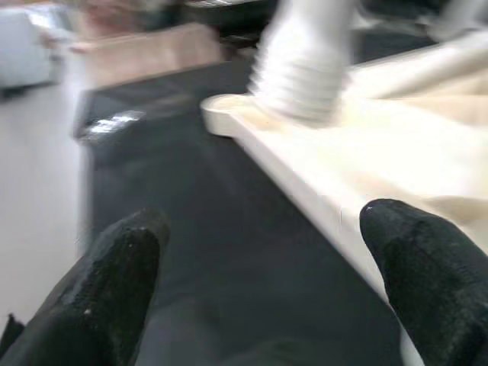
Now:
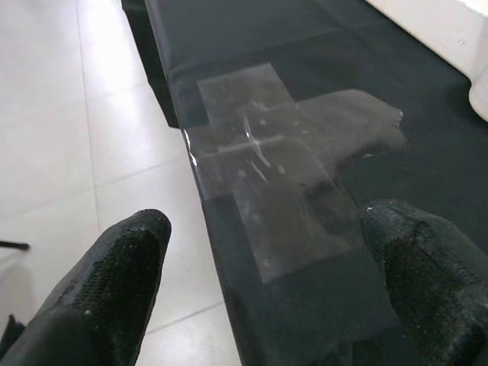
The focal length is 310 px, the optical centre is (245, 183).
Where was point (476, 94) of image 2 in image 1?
hidden
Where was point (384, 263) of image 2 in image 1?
on the gripper
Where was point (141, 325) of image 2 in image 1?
on the gripper
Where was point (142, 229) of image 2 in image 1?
on the gripper
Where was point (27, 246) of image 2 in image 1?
out of view
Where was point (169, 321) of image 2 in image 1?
out of view
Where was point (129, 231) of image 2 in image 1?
on the gripper
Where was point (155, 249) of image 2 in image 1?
on the gripper
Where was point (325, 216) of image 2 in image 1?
out of view
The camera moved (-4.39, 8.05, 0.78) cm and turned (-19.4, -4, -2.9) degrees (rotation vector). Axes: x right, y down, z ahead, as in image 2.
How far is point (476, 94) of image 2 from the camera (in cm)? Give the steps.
Match in image 1: hidden, so can't triangulate
Estimated depth ≈ 21.3 cm
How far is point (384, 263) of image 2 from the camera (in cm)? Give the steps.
Match in image 1: it moves with the camera, so can't triangulate
Estimated depth ≈ 8.5 cm
